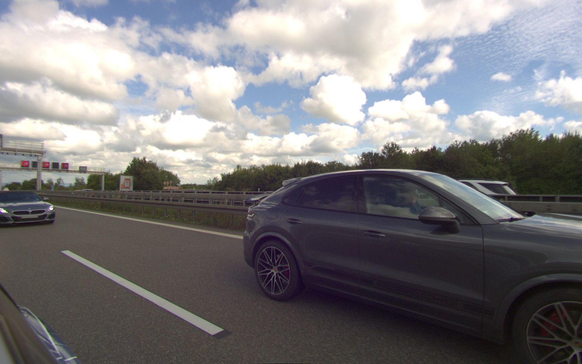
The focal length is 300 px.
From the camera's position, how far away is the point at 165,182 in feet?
258

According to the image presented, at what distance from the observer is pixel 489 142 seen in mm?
70852

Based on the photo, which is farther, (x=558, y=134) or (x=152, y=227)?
(x=558, y=134)

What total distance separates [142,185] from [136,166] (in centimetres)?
473

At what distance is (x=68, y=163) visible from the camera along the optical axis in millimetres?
76231

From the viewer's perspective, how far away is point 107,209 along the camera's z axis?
20073 mm

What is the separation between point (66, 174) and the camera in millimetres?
76122

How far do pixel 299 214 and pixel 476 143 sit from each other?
79860 millimetres

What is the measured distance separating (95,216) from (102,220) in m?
2.99

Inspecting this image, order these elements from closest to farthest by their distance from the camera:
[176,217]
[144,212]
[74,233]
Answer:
[74,233]
[176,217]
[144,212]

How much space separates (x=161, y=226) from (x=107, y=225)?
2.31 m

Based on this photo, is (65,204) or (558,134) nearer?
(65,204)

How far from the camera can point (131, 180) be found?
244 feet

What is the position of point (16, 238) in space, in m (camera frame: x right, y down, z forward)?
(-8.12, 1.68, 9.08)

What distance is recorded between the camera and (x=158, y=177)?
7175cm

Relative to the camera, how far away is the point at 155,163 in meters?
78.9

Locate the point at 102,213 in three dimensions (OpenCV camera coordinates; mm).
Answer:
(-11335, 1920, 18667)

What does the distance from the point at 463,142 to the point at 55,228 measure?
84.0 meters

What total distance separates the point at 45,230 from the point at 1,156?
37.1 m

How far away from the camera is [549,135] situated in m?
56.9

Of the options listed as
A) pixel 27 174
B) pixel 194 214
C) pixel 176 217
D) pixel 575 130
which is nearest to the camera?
pixel 194 214

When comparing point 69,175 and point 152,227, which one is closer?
point 152,227

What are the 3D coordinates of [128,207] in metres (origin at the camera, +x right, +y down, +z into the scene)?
(-9.90, 1.64, 18.95)
